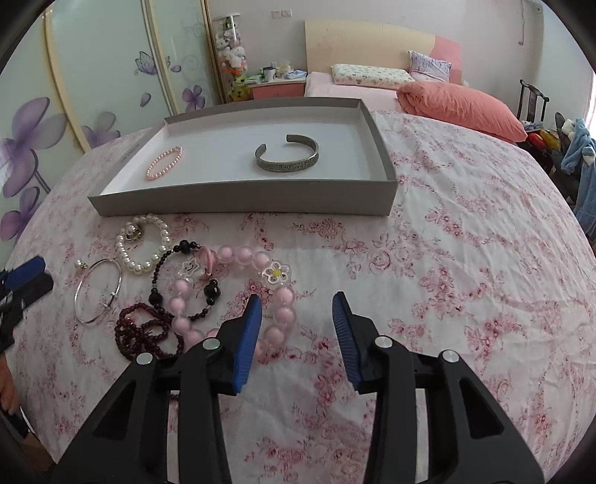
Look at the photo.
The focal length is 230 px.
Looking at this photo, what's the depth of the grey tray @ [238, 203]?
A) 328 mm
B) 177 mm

B

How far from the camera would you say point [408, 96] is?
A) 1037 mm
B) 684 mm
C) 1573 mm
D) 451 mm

A

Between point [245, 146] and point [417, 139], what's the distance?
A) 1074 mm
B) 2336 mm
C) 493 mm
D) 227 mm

D

